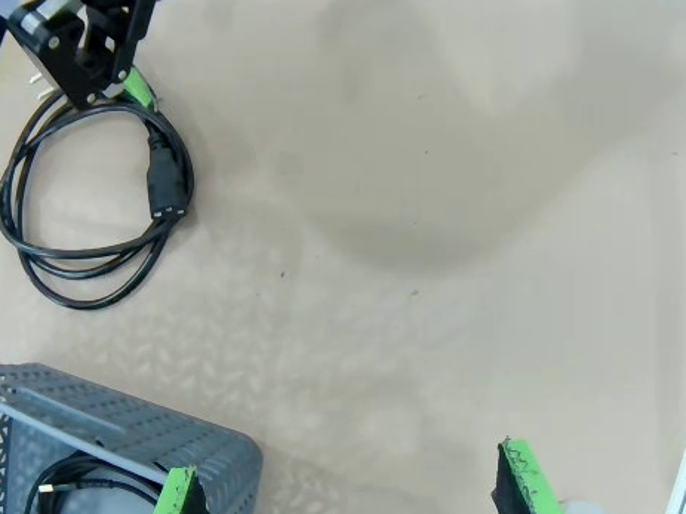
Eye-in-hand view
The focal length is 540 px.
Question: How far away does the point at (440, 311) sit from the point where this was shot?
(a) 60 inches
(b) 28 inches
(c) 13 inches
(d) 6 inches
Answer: (c) 13 inches

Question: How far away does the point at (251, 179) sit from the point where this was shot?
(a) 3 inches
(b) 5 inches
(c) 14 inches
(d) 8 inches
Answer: (c) 14 inches

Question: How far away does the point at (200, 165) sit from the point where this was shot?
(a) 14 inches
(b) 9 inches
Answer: (a) 14 inches

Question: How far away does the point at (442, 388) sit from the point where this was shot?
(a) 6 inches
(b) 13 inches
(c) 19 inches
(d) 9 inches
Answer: (b) 13 inches

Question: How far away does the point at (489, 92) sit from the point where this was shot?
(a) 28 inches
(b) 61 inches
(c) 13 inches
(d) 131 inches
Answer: (c) 13 inches

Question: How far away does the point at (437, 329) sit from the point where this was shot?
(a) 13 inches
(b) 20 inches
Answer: (a) 13 inches

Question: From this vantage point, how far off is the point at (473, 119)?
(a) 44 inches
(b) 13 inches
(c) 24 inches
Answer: (b) 13 inches

